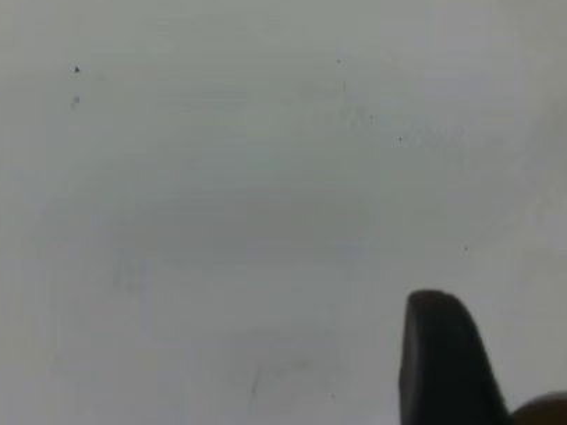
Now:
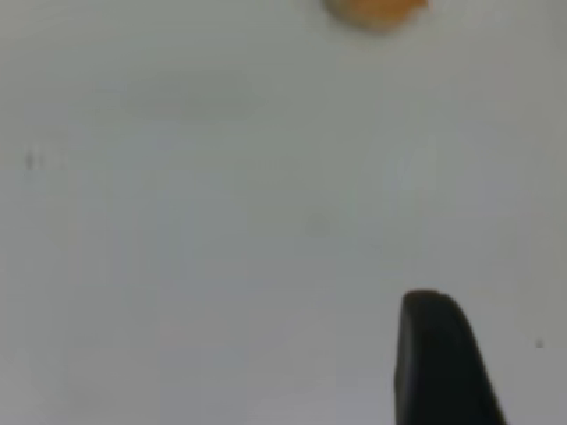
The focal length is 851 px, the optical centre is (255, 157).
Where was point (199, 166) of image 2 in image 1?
[240, 73]
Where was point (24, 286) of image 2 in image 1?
[72, 184]
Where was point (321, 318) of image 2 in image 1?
[365, 206]
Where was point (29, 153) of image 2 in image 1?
[76, 68]
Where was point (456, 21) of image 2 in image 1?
out of view
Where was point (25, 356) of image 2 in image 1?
[74, 247]
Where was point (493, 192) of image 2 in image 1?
[534, 87]
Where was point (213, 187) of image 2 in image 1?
[254, 91]
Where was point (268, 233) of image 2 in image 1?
[309, 131]
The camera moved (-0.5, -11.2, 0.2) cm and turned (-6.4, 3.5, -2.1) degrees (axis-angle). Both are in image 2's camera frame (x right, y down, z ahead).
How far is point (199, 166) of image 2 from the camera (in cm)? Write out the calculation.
In image 1: (240, 73)
Lens distortion: small
With the camera's turn undone = (240, 73) rotated by (6.4, -3.5, 2.1) degrees = (192, -26)
Shift in y = -26 - 166 = -192 px
Pixels from centre = -26 - 157 = -183 px
Depth = (focal length × move down - pixels from centre × move ahead) / shift = (851 × (-11.2) - (-183) × 0.2) / (-192) = (-9531.2 - (-36.6)) / (-192) = -9494.6 / (-192) = 49.5 cm
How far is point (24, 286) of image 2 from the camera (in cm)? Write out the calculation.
In image 1: (72, 184)
Lens distortion: small
With the camera's turn undone = (72, 184) rotated by (6.4, -3.5, 2.1) degrees = (17, 81)
Shift in y = 81 - 286 = -205 px
Pixels from centre = 81 - 157 = -76 px
Depth = (focal length × move down - pixels from centre × move ahead) / shift = (851 × (-11.2) - (-76) × 0.2) / (-205) = (-9531.2 - (-15.2)) / (-205) = -9516 / (-205) = 46.4 cm
